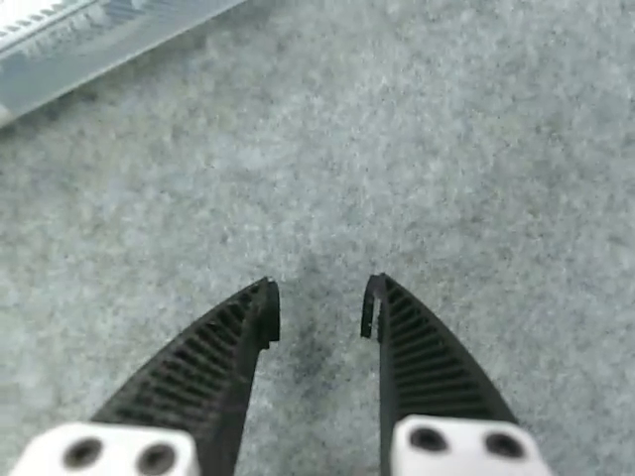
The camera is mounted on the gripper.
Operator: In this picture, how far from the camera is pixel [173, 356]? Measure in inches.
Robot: The range from the camera to pixel [173, 356] is 3.9 in.
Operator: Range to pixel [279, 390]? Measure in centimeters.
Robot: Pixel [279, 390] lies at roughly 13.3 cm from the camera.
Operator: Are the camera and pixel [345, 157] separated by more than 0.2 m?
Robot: No
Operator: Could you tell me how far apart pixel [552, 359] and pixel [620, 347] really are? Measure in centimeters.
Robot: The real-world distance between pixel [552, 359] and pixel [620, 347] is approximately 2.4 cm.
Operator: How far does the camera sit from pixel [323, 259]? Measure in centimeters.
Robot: Pixel [323, 259] sits 13.7 cm from the camera.
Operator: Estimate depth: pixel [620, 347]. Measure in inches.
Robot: Pixel [620, 347] is at a depth of 5.7 in.
